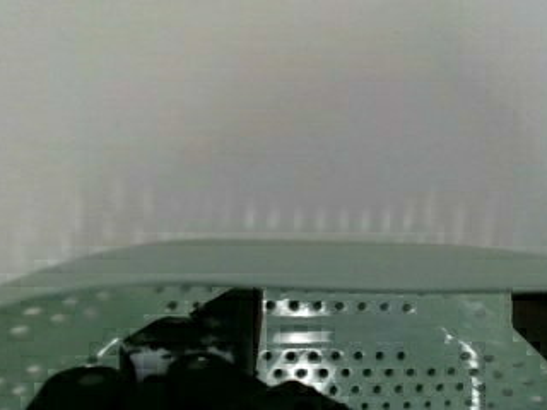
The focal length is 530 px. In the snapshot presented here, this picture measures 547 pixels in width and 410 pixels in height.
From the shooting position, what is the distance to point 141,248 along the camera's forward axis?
206mm

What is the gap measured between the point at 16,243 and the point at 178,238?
62mm

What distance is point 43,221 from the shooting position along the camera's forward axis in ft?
0.677

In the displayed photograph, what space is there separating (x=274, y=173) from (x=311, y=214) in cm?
2.2

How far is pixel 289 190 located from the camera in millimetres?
205

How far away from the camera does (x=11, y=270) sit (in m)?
0.206

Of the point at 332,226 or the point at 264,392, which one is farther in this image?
the point at 332,226

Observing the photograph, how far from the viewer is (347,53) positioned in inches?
7.98

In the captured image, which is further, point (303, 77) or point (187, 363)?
point (303, 77)

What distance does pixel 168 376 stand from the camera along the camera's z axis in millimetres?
105

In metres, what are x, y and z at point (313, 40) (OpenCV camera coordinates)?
(0.015, -0.064, 0.203)

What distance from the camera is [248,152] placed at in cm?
20.4

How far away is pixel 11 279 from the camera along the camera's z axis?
0.206m

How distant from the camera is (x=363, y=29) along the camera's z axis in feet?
0.664

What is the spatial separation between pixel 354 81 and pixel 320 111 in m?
0.018

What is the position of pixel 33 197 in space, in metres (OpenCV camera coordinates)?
(-0.093, -0.003, 0.207)

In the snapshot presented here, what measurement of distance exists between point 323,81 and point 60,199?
112 mm

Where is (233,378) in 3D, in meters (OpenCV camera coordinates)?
(-0.007, 0.032, 0.099)

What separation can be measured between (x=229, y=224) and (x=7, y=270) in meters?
0.087

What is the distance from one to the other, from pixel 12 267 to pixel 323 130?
0.131m

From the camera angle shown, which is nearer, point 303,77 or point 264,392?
point 264,392
